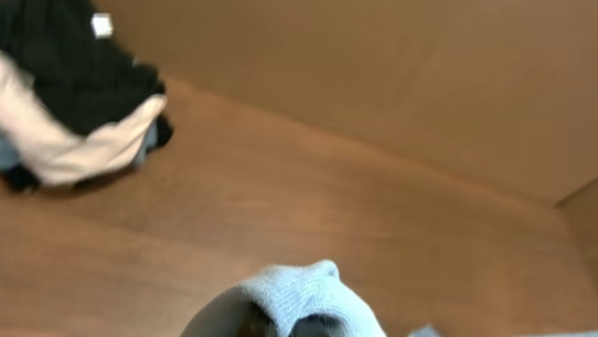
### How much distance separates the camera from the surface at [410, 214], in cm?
83.9 centimeters

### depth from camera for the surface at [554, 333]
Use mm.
810 millimeters

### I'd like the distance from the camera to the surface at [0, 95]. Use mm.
453 millimeters

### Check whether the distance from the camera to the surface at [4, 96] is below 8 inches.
no

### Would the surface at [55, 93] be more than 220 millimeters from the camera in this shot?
yes

